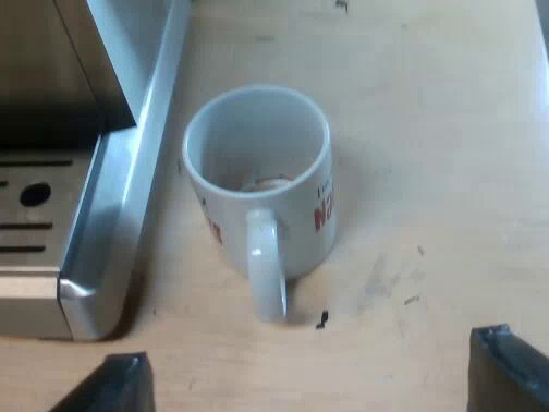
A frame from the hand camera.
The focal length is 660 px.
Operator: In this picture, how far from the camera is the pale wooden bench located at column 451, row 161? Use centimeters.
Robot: Approx. 46.0 centimeters
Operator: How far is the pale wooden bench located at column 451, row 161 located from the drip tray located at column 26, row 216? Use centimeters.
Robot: Approx. 27.8 centimeters
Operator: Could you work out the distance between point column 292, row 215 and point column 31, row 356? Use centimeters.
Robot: Approx. 18.6 centimeters
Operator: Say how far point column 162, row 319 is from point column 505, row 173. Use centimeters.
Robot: Approx. 24.7 centimeters
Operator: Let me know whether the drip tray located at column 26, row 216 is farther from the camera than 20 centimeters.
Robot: Yes
